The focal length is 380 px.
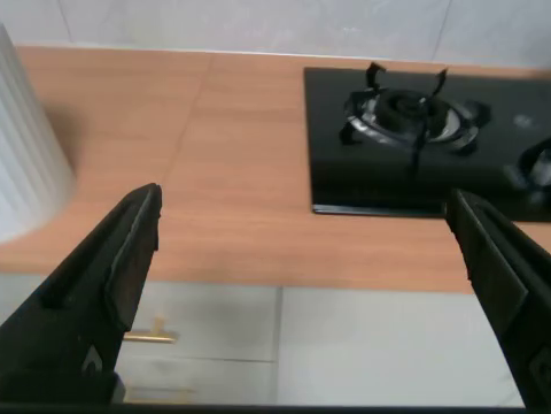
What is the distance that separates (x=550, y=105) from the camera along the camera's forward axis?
2.227 ft

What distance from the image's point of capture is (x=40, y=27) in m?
0.825

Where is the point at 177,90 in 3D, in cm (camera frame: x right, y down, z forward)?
(-17.2, -20.3, 65.3)

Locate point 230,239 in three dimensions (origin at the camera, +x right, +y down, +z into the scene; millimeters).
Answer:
(-51, 37, 421)

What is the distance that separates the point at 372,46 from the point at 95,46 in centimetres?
59.6

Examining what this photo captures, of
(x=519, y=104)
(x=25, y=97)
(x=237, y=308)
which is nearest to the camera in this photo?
(x=25, y=97)

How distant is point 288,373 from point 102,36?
0.810 m

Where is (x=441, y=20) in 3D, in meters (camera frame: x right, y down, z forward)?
(0.354, -0.399, 0.794)

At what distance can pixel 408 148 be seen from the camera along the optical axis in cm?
55.6

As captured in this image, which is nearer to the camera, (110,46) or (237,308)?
(237,308)

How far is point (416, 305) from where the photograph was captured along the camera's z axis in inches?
19.20

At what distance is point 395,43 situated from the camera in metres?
0.830

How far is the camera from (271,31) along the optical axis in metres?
0.818

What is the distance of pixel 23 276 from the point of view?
438 millimetres

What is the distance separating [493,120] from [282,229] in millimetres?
442

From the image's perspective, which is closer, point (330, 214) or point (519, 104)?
point (330, 214)

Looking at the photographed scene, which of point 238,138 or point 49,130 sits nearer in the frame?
point 49,130

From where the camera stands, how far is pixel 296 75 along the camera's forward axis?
714 mm

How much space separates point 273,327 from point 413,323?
199mm

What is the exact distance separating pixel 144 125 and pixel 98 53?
305 millimetres

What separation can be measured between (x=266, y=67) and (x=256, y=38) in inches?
5.37

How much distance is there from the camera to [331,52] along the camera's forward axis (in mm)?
835

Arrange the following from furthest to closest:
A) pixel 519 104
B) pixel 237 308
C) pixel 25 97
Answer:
pixel 519 104
pixel 237 308
pixel 25 97
